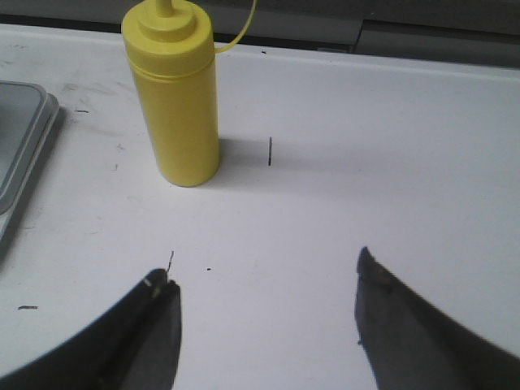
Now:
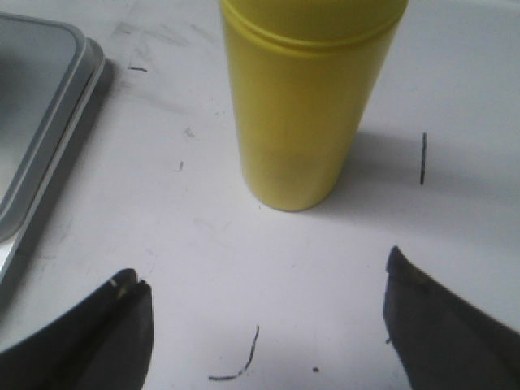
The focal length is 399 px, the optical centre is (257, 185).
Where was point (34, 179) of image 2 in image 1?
[20, 176]
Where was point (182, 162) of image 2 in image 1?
[117, 165]
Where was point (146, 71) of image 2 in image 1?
[88, 112]
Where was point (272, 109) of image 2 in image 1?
[163, 112]
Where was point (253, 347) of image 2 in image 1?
[170, 262]
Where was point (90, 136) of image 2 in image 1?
[52, 154]
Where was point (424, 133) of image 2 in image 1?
[270, 137]
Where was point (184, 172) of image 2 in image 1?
[119, 170]
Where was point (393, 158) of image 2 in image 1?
[251, 152]
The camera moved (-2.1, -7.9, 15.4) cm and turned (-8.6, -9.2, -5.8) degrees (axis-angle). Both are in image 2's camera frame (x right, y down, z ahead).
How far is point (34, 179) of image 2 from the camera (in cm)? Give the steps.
Same point in image 1: (20, 176)
Lens distortion: small
Without the rotation = (20, 176) rotated by (8.6, 9.2, 5.8) degrees = (101, 99)
Parallax in y = 99 - 179 = -80 px
Pixels from centre = 99 - 185 = -86 px
Depth = (focal length * move down - pixels from centre * move ahead) / parallax = (399 * (-7.9) - (-86) * 15.4) / (-80) = (-3152.1 - (-1324.4)) / (-80) = -1827.7 / (-80) = 22.8 cm
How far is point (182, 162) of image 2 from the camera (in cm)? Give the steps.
Same point in image 1: (117, 165)
Lens distortion: small
Without the rotation = (117, 165) rotated by (8.6, 9.2, 5.8) degrees = (189, 95)
Parallax in y = 95 - 162 = -67 px
Pixels from centre = 95 - 185 = -90 px
Depth = (focal length * move down - pixels from centre * move ahead) / parallax = (399 * (-7.9) - (-90) * 15.4) / (-67) = (-3152.1 - (-1386)) / (-67) = -1766.1 / (-67) = 26.4 cm
